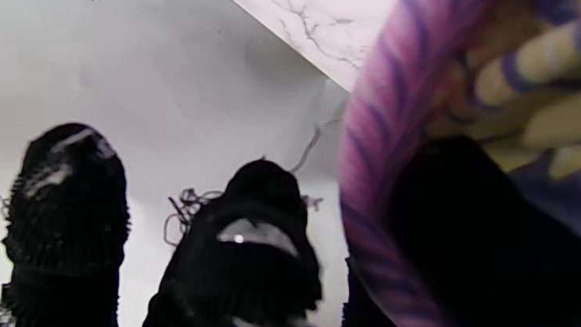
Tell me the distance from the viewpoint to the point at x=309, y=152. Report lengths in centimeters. 70.0 cm
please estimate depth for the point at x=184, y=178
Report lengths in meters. 0.536 m
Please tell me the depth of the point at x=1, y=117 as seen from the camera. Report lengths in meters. 0.409 m
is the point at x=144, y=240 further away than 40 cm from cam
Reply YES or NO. YES
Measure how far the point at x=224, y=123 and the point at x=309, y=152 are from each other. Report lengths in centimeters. 18.4 cm
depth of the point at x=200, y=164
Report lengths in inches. 21.6 in
